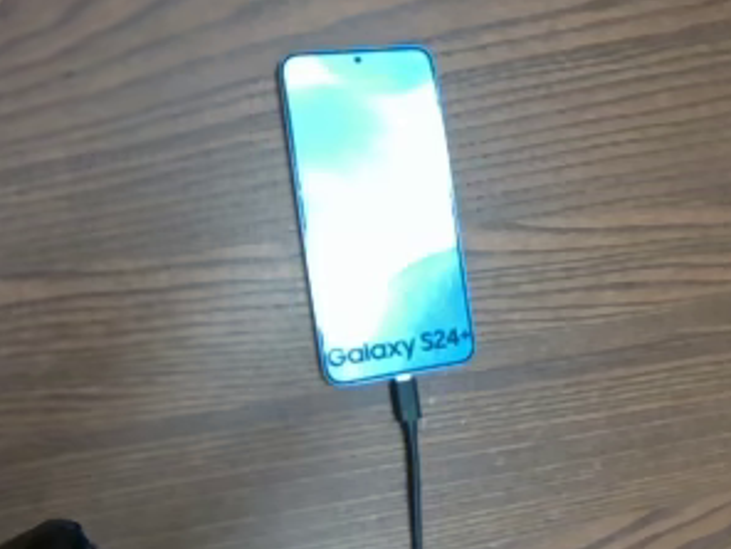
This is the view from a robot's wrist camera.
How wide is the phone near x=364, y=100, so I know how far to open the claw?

0.075 meters

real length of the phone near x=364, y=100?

0.156 meters

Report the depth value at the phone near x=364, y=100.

0.385 meters

